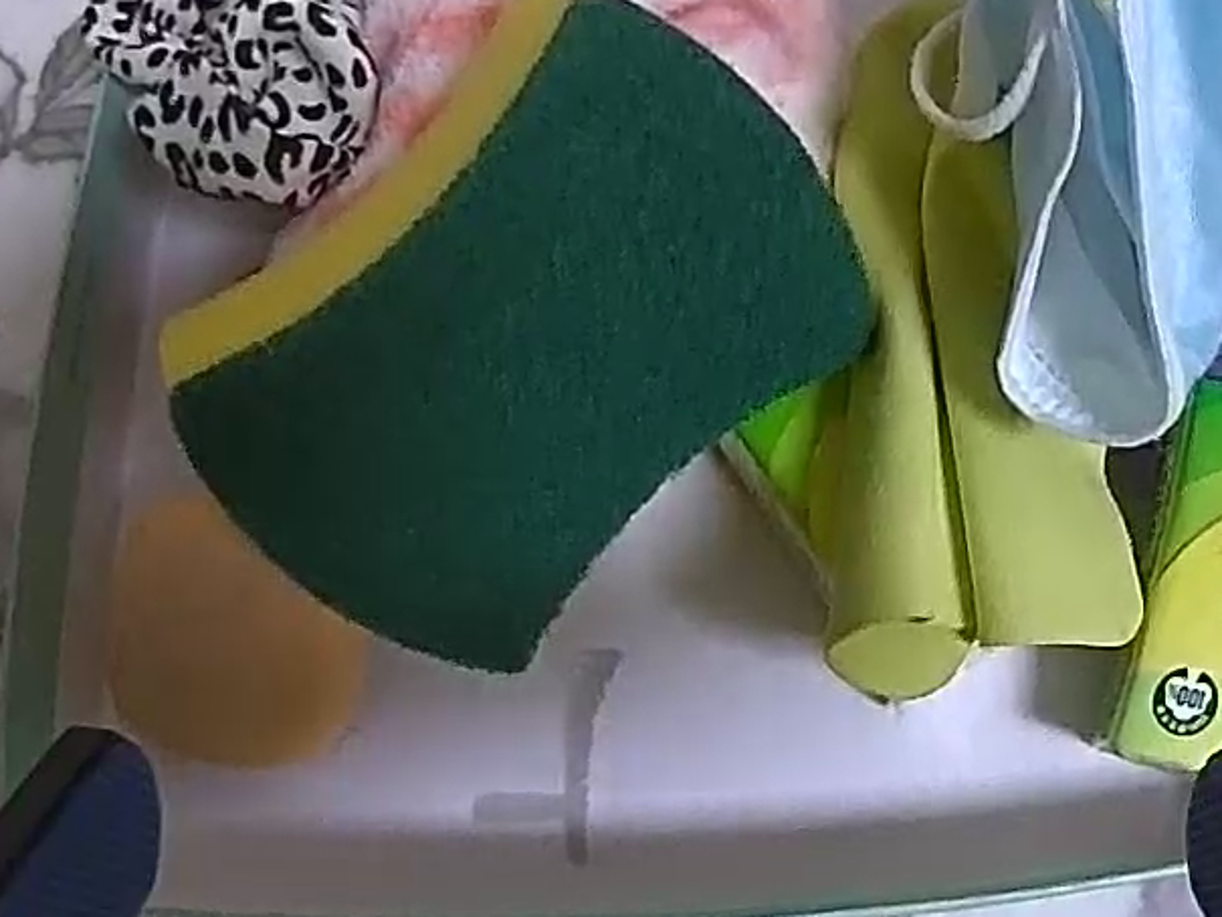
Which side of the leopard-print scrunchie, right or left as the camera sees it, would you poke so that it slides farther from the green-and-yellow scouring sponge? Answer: Right
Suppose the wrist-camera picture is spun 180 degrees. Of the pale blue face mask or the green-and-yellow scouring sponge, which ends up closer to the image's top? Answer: The green-and-yellow scouring sponge
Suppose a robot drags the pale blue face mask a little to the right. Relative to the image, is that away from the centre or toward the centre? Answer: Away from the centre
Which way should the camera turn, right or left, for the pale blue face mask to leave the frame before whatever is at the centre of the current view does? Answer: Left
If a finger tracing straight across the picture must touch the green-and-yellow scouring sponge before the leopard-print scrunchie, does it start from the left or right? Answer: Right
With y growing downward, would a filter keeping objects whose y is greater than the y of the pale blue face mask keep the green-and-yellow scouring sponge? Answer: Yes
